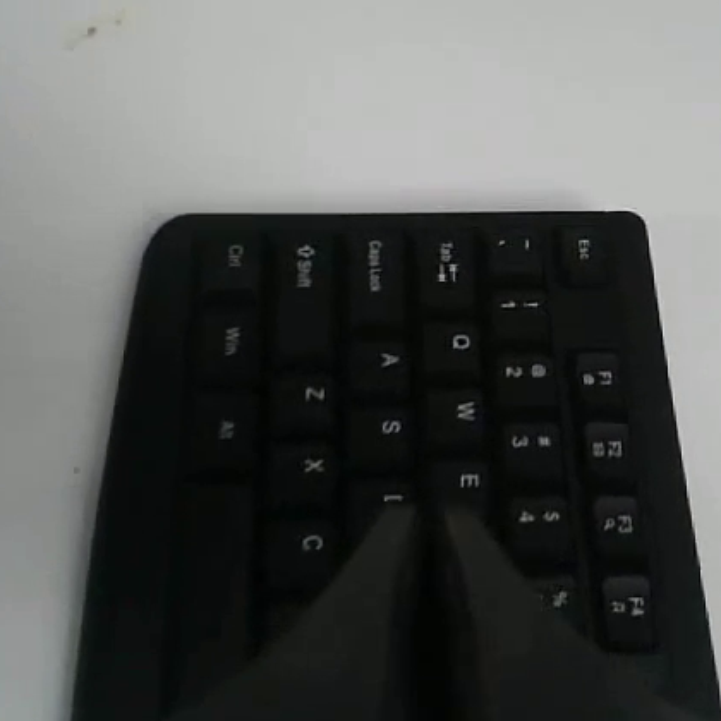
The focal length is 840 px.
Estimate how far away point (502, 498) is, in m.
0.208
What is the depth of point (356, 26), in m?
0.283
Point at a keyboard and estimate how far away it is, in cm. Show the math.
Pixel: (332, 369)
Endpoints: (101, 492), (678, 453)
Size in the image = sqrt((678 - 101)**2 + (492 - 453)**2) = 578 px
True size ~ 14.5 cm
Depth = focal length * true size / size in the image = 840 * 14.5 / 578 = 21.1 cm
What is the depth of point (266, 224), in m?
0.236
